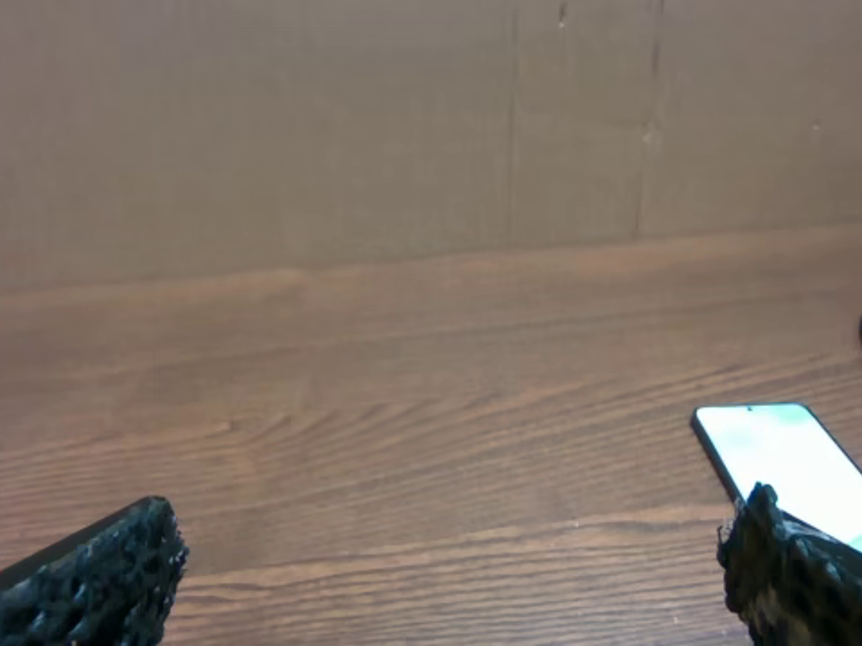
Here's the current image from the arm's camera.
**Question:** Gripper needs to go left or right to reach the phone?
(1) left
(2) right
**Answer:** (2)

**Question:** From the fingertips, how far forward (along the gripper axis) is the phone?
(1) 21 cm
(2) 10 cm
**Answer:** (1)

